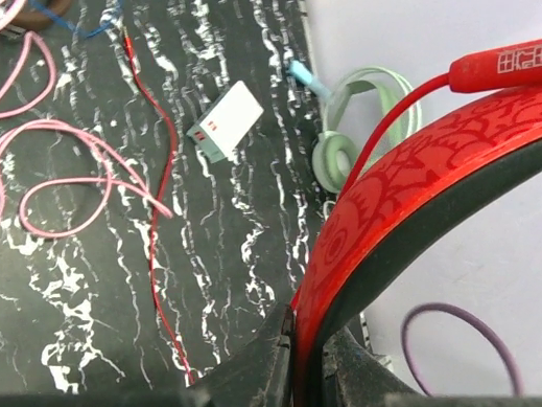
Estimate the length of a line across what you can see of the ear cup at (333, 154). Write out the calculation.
True size ≈ 9.4 cm
Endpoints: (320, 183), (343, 135)
Size in pixels = √((343 - 320)² + (183 - 135)²) = 53 px
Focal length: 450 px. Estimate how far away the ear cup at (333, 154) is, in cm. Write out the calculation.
Depth = focal length · true size / size in pixels = 450 · 9.4 / 53 = 79.8 cm
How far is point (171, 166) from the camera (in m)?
0.582
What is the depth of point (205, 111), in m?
0.633
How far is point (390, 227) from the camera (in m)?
0.096
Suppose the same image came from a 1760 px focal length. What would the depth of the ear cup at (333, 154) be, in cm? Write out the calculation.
Depth = focal length · true size / size in pixels = 1760 · 9.4 / 53 = 312.2 cm
